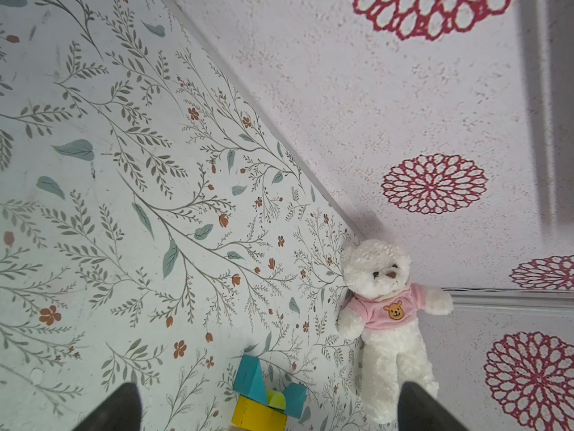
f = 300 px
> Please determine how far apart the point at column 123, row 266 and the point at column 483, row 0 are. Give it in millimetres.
444
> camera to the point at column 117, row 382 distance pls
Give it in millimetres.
265
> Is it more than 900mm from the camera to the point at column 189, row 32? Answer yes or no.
no
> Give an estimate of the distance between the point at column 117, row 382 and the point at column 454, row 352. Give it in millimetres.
869
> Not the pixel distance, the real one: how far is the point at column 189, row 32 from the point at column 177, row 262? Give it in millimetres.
275
